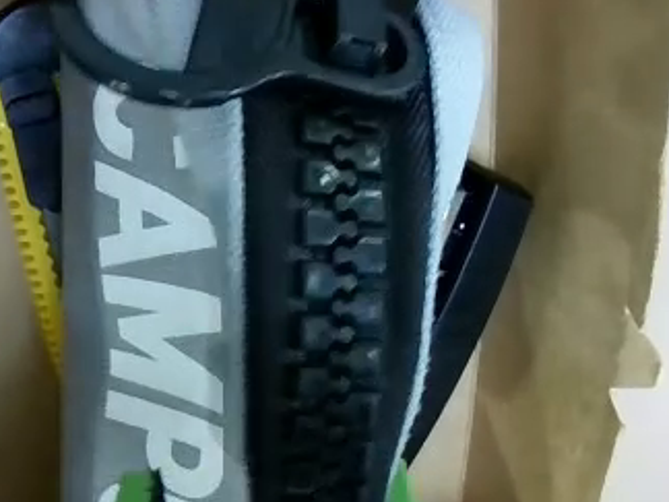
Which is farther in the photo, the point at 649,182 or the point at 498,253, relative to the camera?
the point at 498,253

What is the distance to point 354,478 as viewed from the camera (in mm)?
120

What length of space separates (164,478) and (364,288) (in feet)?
0.176

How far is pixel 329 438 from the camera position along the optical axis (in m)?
0.117

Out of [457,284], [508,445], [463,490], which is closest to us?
[457,284]

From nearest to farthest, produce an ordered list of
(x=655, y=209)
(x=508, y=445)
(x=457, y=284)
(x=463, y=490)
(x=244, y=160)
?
(x=244, y=160)
(x=655, y=209)
(x=457, y=284)
(x=508, y=445)
(x=463, y=490)

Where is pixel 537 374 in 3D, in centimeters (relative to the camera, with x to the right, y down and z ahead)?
(6.4, 3.8, 22.6)

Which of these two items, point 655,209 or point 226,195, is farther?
point 655,209

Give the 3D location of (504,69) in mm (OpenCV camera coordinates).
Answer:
(52, -54, 218)

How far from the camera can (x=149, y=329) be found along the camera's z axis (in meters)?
0.123

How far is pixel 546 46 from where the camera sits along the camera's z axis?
0.195 meters

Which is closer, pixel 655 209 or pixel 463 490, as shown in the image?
pixel 655 209

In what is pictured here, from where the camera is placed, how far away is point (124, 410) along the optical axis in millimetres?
128

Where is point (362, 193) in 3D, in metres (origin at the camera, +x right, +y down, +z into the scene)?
(0.004, -0.008, 0.108)

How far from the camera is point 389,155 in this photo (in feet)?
0.356

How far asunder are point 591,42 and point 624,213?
43 mm

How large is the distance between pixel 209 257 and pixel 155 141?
0.064 feet

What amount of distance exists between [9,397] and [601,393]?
174 millimetres

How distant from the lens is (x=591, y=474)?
199mm

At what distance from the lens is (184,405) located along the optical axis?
124mm

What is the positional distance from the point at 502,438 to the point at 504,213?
0.281ft

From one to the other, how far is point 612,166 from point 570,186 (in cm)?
2.1

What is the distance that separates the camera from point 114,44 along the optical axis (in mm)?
109
